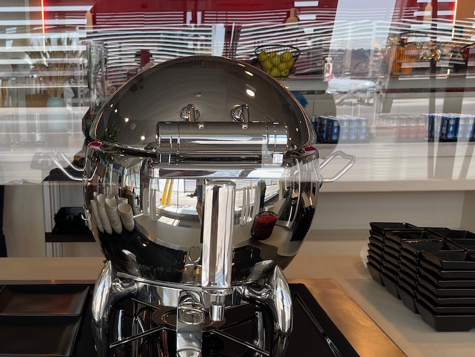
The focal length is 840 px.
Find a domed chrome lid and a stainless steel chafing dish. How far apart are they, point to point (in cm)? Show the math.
Domed chrome lid: at (198, 102), depth ~ 123.0 cm
Stainless steel chafing dish: at (200, 201), depth ~ 120.3 cm
Gap in the image plane ~ 14.7 cm
Depth gap = 123.0 - 120.3 = 2.7 cm
Straight-line distance = sqrt(gap in the image plane**2 + depth gap**2) = sqrt(14.7**2 + 2.7**2) = 14.9 cm
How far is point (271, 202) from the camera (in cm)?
123.9
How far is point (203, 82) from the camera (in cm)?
125.4
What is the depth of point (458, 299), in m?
1.524
